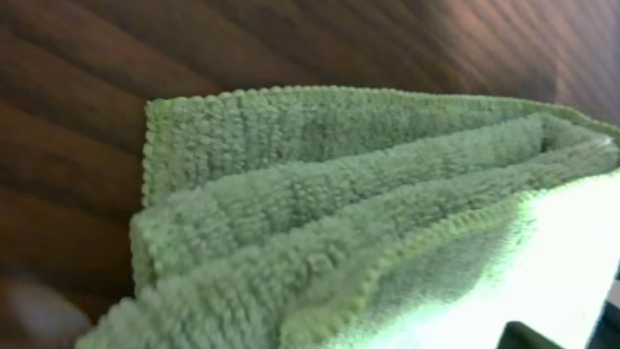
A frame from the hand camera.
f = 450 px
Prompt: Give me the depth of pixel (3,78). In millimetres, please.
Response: approx. 74 mm

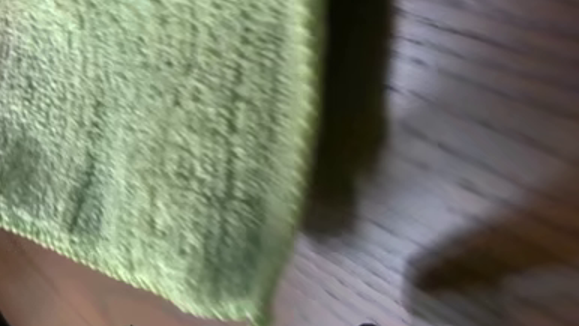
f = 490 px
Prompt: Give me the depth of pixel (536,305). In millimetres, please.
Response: approx. 82 mm

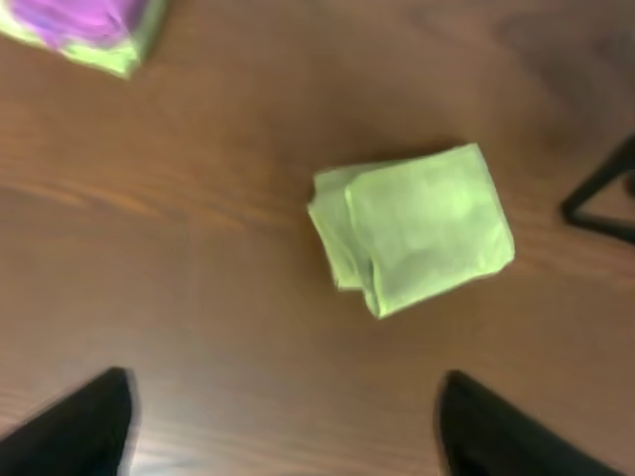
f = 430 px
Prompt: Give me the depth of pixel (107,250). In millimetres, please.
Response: approx. 333 mm

